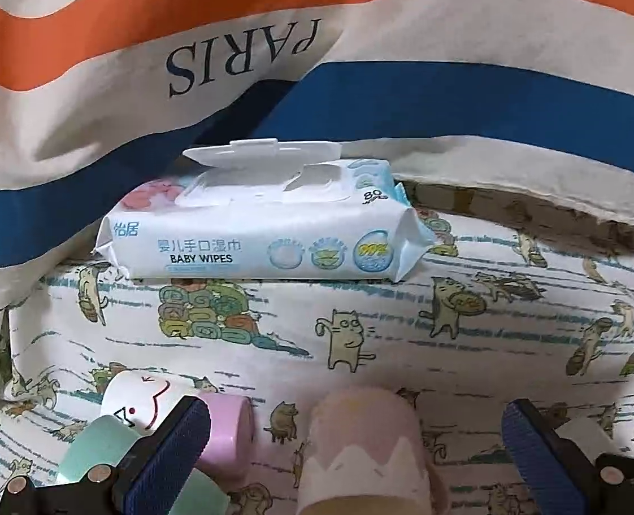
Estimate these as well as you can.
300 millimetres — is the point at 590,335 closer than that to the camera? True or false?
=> True.
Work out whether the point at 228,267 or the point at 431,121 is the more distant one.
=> The point at 431,121.
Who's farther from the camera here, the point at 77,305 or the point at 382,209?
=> The point at 77,305.
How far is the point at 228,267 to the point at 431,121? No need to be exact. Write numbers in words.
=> One hundred eighty-one millimetres.
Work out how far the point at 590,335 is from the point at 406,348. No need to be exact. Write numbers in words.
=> One hundred fifty-three millimetres.
